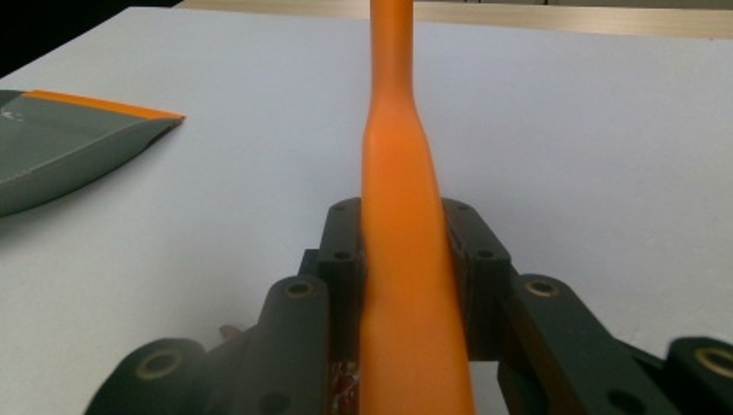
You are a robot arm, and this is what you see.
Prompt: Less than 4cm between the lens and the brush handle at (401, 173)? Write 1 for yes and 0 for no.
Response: 0

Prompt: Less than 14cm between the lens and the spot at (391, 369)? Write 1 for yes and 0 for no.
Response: 1

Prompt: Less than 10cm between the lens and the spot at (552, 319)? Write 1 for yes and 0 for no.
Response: 1

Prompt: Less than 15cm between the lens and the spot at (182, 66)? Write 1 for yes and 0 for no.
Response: 0

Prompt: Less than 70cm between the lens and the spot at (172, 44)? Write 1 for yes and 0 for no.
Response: 1

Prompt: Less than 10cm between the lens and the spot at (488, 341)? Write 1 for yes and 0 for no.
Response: 1

